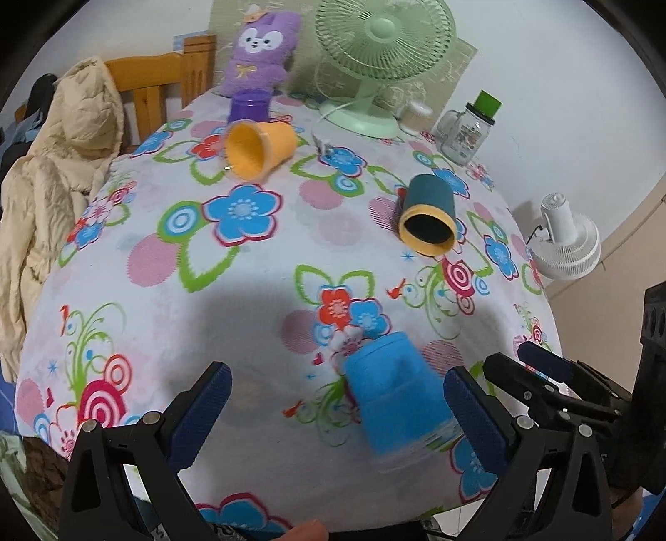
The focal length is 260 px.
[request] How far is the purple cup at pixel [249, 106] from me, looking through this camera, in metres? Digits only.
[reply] 0.243
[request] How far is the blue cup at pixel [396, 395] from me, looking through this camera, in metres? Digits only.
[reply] 0.142
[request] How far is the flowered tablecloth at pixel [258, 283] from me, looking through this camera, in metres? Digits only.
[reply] 0.213
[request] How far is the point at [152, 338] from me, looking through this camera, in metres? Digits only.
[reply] 0.162
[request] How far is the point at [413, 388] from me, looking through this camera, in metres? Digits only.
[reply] 0.141
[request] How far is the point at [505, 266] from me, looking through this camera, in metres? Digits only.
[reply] 0.336
